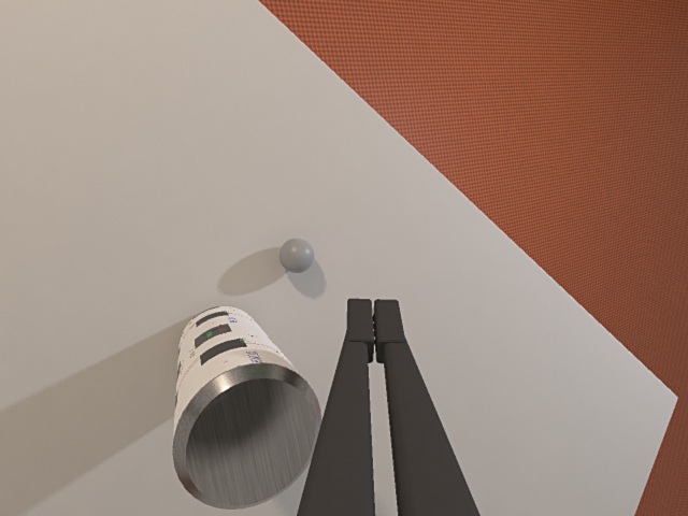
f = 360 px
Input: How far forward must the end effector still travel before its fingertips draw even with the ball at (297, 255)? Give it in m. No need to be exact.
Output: 0.09 m
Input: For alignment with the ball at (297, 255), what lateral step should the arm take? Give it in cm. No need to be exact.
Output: 5 cm to the left
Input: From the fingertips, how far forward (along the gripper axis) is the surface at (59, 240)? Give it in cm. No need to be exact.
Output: 6 cm
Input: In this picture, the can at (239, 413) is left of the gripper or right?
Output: Left
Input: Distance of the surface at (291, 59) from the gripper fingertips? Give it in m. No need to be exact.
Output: 0.21 m
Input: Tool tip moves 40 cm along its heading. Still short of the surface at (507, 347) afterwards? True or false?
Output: False
